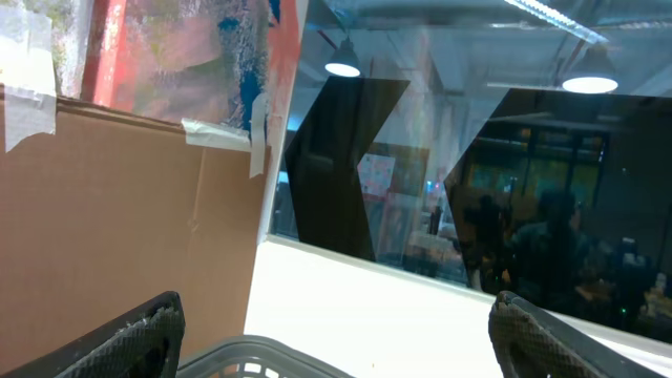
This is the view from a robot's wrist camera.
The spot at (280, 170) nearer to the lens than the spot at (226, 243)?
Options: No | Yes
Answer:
No
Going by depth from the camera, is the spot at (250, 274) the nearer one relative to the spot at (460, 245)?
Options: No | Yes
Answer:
No
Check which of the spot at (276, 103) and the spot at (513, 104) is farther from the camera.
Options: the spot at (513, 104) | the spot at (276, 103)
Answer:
the spot at (276, 103)
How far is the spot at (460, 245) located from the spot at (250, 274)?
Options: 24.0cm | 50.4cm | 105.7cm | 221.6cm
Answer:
50.4cm
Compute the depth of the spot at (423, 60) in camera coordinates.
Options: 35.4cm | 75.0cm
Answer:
75.0cm
